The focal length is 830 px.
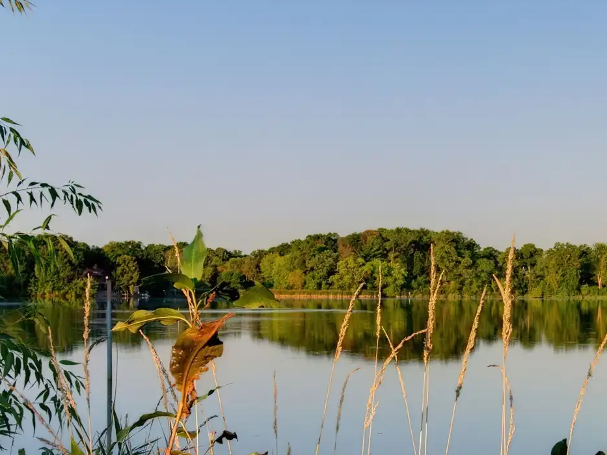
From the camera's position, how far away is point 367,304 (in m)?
43.1

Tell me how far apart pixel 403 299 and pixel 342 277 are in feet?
40.4

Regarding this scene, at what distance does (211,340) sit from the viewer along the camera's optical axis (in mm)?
779

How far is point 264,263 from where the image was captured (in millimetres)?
50650

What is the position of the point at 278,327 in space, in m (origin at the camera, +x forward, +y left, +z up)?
(28.81, 0.82, -3.48)

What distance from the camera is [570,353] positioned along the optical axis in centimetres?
1705

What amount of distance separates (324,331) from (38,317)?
21.3m

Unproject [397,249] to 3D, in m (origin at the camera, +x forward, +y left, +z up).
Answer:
(51.44, -5.86, -1.39)

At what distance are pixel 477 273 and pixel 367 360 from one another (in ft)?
77.6

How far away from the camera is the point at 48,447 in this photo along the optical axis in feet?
13.6

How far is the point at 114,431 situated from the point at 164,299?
21.3 meters

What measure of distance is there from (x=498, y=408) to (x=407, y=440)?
7.29ft

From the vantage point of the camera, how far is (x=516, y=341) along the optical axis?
2082cm

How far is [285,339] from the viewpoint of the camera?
73.6 feet

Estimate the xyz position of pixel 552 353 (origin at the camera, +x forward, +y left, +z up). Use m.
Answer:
(17.03, -5.30, -2.67)

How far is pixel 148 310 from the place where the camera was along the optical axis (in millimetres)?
892

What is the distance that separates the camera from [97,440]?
146 inches

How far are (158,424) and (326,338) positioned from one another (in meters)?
16.5
